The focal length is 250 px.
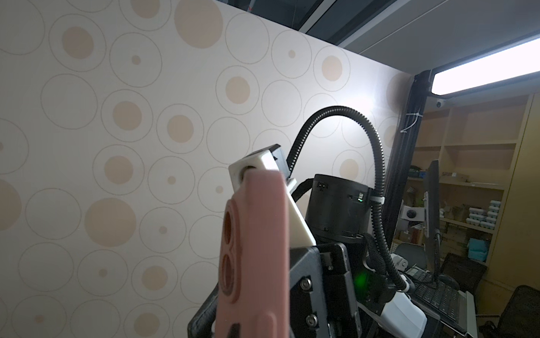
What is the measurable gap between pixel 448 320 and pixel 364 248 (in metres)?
0.53

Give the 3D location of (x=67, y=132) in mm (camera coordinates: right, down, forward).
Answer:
(-425, -69, 519)

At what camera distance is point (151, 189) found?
56.9cm

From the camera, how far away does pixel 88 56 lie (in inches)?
20.75

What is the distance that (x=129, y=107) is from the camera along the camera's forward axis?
1.806ft

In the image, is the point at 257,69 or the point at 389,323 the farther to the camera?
the point at 257,69

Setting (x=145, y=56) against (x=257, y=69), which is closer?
(x=145, y=56)

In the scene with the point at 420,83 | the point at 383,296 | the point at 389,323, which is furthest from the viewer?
the point at 420,83

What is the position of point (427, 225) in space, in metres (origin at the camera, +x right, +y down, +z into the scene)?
(0.401, 0.139, 0.663)

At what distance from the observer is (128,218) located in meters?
0.56

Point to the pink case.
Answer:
[251, 278]

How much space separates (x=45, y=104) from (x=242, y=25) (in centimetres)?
44.6

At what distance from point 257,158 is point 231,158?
0.43 meters

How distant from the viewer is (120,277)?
555 mm

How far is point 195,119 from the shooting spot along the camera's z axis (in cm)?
58.9

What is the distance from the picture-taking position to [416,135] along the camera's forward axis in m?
0.73

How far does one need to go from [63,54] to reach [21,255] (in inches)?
15.79

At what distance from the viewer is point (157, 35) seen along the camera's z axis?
561 mm
